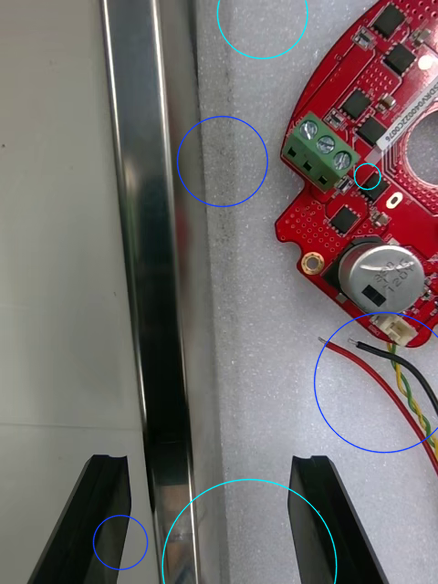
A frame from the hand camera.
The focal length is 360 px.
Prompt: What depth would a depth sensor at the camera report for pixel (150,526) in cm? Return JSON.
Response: {"value_cm": 13.5}

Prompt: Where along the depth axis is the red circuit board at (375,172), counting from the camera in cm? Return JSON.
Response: {"value_cm": 8.9}

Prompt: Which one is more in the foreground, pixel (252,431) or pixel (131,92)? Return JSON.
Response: {"value": "pixel (131,92)"}

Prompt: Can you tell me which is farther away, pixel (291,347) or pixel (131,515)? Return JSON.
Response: {"value": "pixel (131,515)"}

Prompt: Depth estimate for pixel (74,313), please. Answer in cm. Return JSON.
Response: {"value_cm": 11.4}

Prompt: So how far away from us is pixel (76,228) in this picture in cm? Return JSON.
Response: {"value_cm": 10.7}

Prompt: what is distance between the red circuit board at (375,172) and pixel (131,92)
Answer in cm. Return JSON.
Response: {"value_cm": 6.1}

